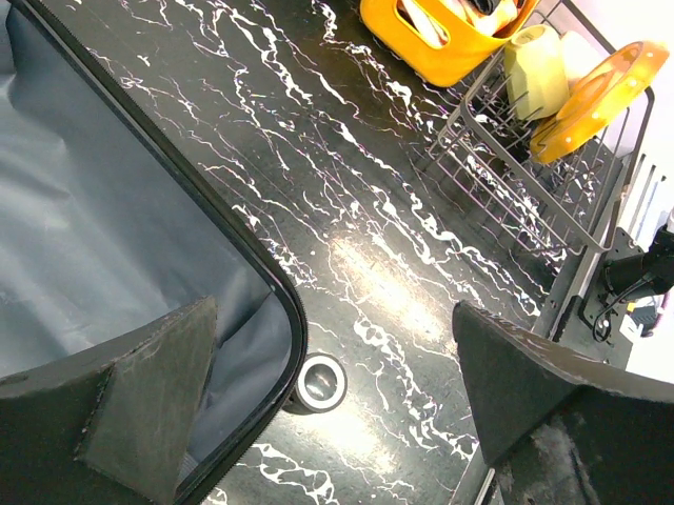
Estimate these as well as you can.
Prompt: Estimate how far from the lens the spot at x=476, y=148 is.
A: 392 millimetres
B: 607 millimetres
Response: B

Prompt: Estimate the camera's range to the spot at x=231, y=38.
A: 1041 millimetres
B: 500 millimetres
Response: B

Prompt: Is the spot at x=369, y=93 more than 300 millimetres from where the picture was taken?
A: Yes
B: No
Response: A

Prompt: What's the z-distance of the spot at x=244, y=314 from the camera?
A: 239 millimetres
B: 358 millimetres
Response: B

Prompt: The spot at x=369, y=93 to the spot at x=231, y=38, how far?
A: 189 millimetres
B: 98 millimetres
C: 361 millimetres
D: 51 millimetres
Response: A

